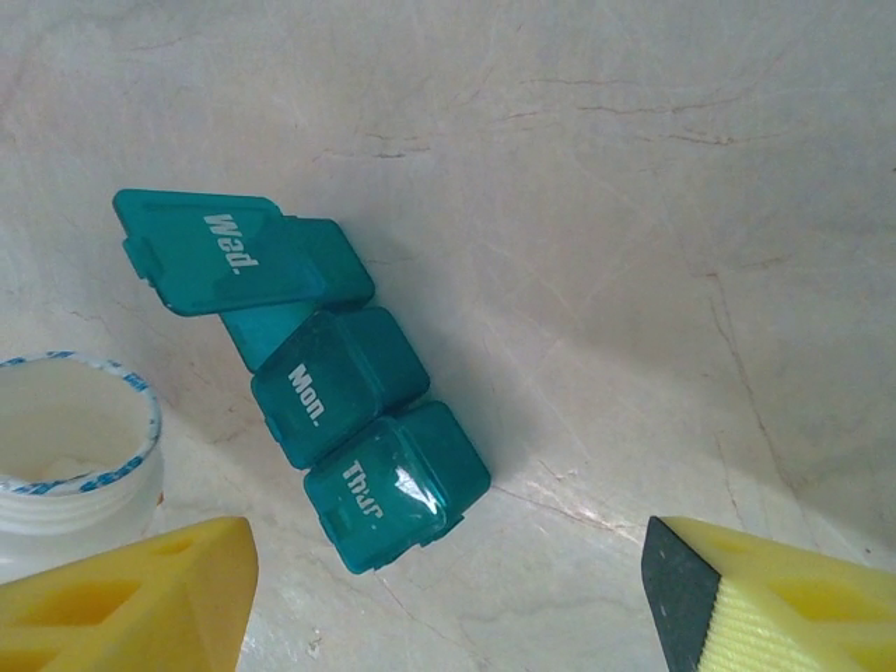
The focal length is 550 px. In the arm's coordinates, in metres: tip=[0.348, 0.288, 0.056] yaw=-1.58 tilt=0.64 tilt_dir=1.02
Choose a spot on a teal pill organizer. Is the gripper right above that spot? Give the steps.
Teal pill organizer: pixel (389, 493)
Going straight down, the gripper lands at: (547, 464)
Offset right in the image ~ -0.029 m
Offset up in the image ~ -0.004 m
Image right, in the arm's axes = (cos(yaw), sin(yaw)) = (cos(-1.58), sin(-1.58)) = (-0.009, -1.000)
Image up, in the arm's axes = (-sin(yaw), cos(yaw)) = (1.000, -0.009)
Move = offset right * image right + offset up * image up = -0.029 * (-0.009, -1.000) + (-0.004) * (1.000, -0.009) = (-0.004, 0.029) m
Target = tip + move = (0.348, 0.288) + (-0.004, 0.029) = (0.344, 0.317) m
Distance to move = sqrt((-0.004)**2 + 0.029**2) = 0.029 m
Lined up (within 0.02 m)? 0.029 >= 0.02, so no
